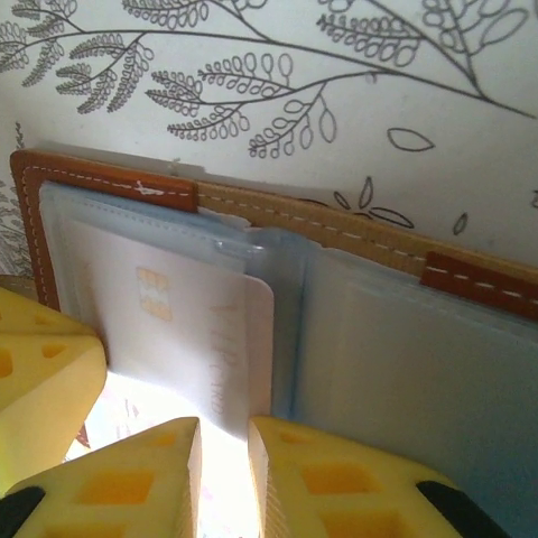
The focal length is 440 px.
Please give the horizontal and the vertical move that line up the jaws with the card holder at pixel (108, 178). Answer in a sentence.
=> Relative to where the gripper currently aims, the card holder at pixel (108, 178) lies 2.6 centimeters left and 4.9 centimeters up.
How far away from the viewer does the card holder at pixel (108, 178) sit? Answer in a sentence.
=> The depth of the card holder at pixel (108, 178) is 9.4 centimeters.
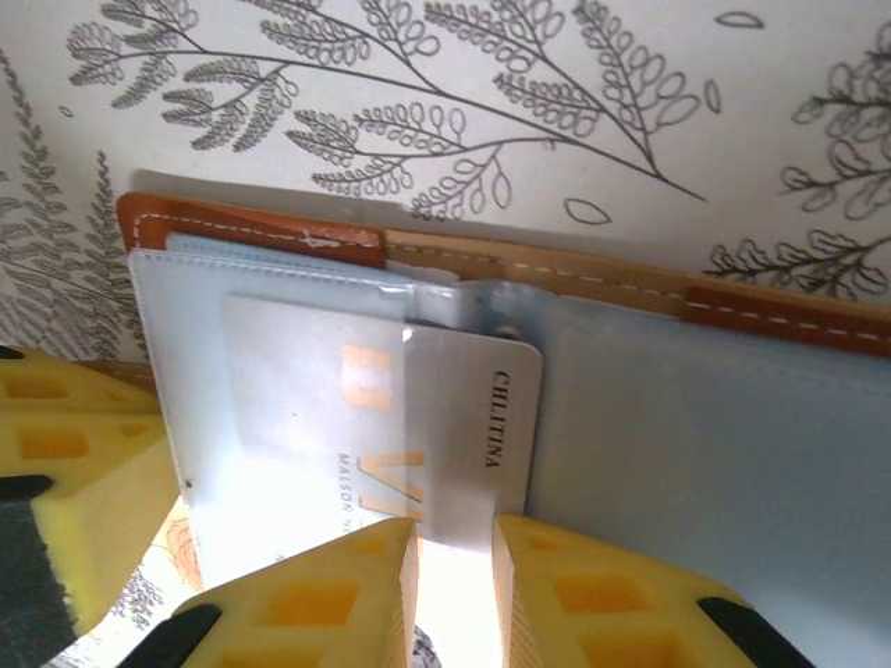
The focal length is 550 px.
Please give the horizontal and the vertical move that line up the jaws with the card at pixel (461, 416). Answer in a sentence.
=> Relative to where the gripper currently aims, the card at pixel (461, 416) lies 0.1 centimeters right and 2.3 centimeters up.
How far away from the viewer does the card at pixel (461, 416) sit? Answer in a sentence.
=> The depth of the card at pixel (461, 416) is 8.6 centimeters.
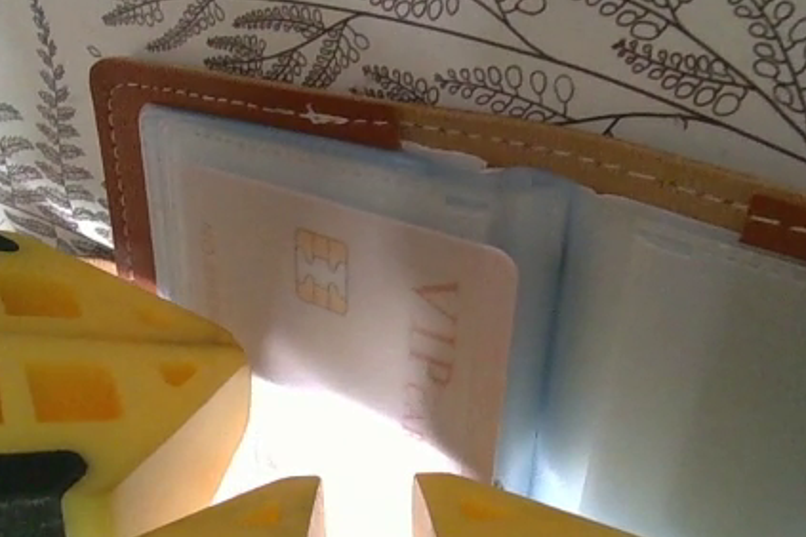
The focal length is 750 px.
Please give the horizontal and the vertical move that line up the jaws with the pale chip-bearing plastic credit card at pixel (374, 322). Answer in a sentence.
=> Relative to where the gripper currently aims, the pale chip-bearing plastic credit card at pixel (374, 322) lies 0.1 centimeters right and 1.7 centimeters up.
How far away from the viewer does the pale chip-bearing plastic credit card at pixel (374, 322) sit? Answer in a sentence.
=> The depth of the pale chip-bearing plastic credit card at pixel (374, 322) is 10.0 centimeters.
